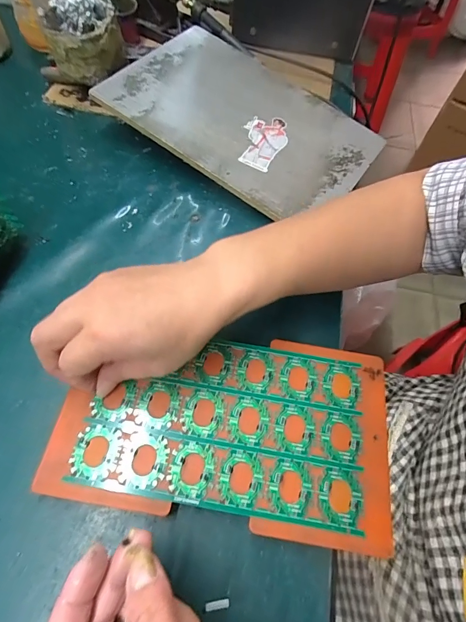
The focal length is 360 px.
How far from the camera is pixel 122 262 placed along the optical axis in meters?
0.346

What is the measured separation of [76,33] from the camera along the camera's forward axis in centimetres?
42.1

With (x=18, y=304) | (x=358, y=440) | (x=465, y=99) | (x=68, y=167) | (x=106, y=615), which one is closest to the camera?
(x=106, y=615)

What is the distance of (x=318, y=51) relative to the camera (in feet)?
1.812

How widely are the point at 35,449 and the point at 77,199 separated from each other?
255 mm

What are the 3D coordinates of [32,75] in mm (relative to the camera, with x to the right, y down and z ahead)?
(-278, -328, 500)

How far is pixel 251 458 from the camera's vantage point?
0.832ft

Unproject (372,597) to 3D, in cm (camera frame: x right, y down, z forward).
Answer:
(10.1, 20.7, 26.0)

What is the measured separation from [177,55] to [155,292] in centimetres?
38.8

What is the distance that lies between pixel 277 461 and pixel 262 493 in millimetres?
23

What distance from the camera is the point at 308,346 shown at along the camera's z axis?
0.299m

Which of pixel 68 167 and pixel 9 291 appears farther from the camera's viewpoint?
pixel 68 167

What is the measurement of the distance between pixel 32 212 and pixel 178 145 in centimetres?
16.8

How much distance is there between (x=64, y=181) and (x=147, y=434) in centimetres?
29.9

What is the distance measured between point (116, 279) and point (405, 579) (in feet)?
0.929

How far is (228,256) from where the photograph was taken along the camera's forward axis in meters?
0.249

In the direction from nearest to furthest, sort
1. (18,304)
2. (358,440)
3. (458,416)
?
(458,416)
(358,440)
(18,304)

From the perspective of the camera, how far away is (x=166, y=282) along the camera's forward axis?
0.768 feet

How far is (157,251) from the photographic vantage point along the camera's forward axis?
35.7 centimetres

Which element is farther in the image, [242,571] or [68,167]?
[68,167]

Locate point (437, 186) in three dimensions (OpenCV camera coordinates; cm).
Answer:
(16.3, -9.9, 28.6)

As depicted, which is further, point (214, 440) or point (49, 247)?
point (49, 247)

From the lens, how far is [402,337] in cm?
128.8
